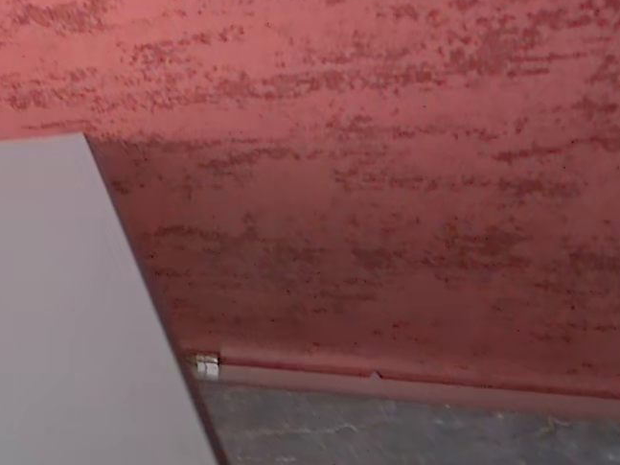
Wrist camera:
the spot at x=490, y=198 observed depth - 52.3 centimeters.
the spot at x=582, y=382 distance from lens - 63.8 centimeters.
foreground pick, the spot at x=282, y=168 vs the spot at x=449, y=327 - The spot at x=282, y=168.
camera-to-spot at x=289, y=163 distance - 50.0 centimeters.
